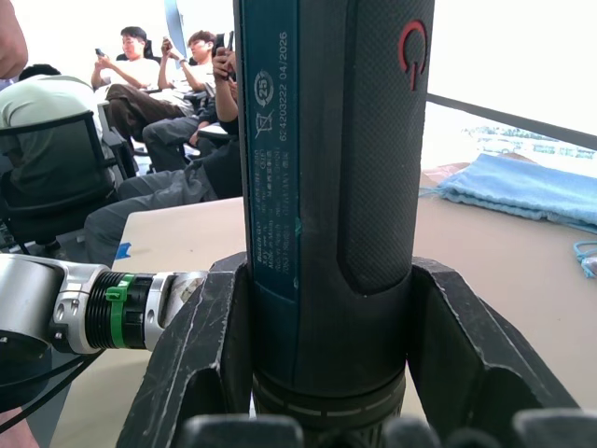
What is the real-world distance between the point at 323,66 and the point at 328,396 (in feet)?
0.21

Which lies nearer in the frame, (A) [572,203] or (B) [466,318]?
(B) [466,318]

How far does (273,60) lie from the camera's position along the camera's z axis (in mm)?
61

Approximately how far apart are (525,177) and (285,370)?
67.9 centimetres

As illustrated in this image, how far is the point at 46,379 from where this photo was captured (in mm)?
285

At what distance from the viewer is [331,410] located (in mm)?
76

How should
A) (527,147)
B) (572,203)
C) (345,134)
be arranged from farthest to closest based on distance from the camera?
(527,147), (572,203), (345,134)

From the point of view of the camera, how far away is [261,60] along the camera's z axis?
0.06 m

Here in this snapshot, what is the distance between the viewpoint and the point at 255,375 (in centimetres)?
8.6

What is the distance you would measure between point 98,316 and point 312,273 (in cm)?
23.9

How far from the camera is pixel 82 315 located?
0.25 m

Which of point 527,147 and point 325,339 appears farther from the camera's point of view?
point 527,147

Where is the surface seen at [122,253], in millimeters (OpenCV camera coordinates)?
(-255, 52, 517)

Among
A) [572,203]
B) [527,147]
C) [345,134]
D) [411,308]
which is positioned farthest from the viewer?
[527,147]

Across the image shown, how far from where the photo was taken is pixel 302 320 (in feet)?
0.23

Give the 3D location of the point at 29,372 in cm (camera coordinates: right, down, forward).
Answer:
(-21.0, 12.0, 27.6)

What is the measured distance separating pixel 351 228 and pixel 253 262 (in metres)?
0.02

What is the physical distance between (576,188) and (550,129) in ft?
0.96

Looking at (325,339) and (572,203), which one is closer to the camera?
(325,339)

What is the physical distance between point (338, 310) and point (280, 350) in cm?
1.7

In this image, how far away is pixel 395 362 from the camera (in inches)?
3.16

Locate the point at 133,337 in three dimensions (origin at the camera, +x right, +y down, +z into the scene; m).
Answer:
(-0.119, 0.084, 0.256)

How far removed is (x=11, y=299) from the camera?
23.8cm
